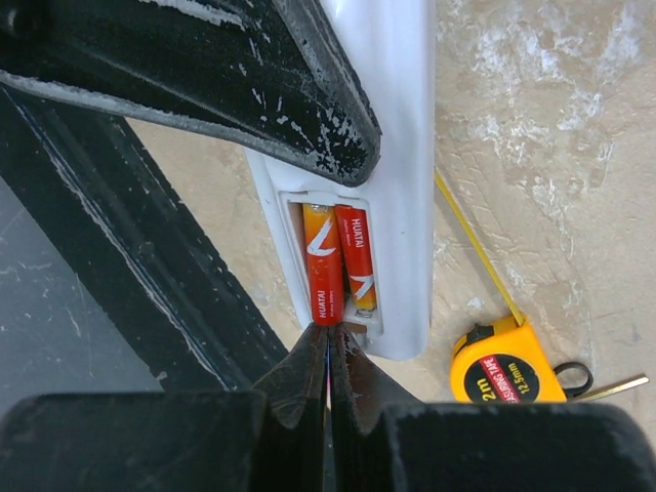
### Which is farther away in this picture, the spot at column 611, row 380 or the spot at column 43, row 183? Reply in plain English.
The farther one is the spot at column 43, row 183.

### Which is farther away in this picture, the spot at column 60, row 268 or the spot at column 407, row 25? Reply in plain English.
The farther one is the spot at column 60, row 268.

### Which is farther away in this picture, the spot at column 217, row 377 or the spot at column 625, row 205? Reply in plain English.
The farther one is the spot at column 217, row 377.

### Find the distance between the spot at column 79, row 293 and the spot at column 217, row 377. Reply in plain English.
approx 0.118 m

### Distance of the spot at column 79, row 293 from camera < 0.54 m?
yes

